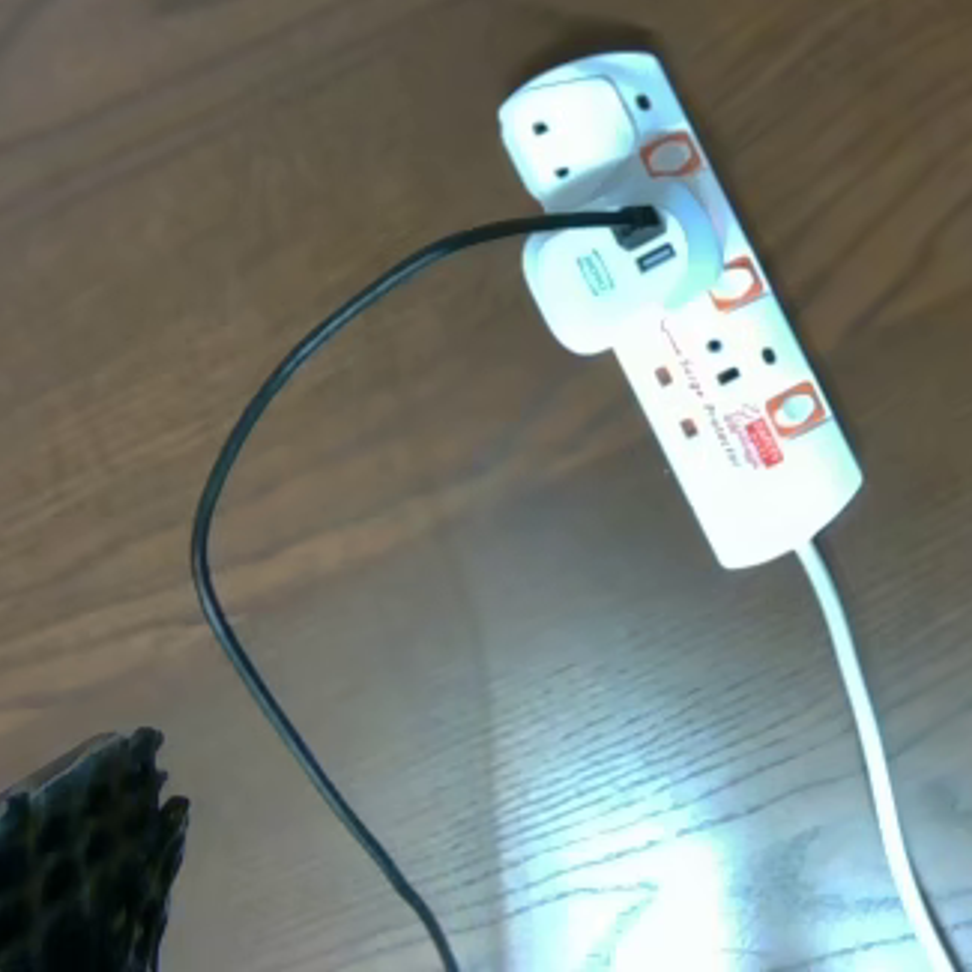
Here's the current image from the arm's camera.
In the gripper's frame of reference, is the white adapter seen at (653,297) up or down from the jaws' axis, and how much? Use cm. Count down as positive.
2.9
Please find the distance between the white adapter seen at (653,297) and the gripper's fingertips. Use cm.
26.1
